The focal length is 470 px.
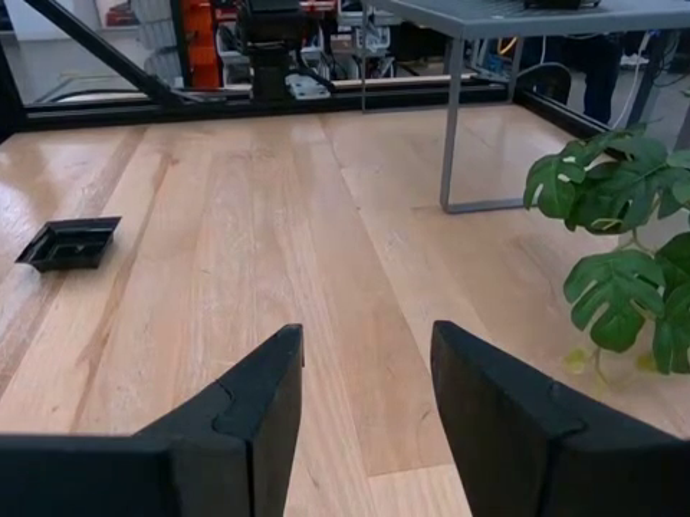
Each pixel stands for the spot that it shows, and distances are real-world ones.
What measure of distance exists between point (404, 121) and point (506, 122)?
0.440ft

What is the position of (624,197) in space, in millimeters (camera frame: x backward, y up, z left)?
(-272, 34, -157)

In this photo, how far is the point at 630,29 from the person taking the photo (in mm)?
363

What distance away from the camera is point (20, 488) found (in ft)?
0.112

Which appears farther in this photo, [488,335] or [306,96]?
[306,96]

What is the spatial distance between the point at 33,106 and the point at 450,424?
2.420ft

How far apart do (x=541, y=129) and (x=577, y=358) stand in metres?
0.418

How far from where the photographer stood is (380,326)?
0.297 m

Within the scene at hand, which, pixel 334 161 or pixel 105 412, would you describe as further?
pixel 334 161

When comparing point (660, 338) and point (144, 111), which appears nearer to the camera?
point (660, 338)

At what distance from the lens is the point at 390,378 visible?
0.261 meters

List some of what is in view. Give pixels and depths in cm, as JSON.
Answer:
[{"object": "small green potted plant", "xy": [661, 246], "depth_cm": 25.6}]

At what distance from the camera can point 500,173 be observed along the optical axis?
1.630 feet

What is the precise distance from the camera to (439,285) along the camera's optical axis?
334 mm

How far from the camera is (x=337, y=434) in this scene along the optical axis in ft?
0.754

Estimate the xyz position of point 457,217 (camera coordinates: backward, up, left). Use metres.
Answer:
(-0.415, 0.036, -0.098)

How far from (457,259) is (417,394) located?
13.8 centimetres

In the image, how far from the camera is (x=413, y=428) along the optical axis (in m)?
0.234
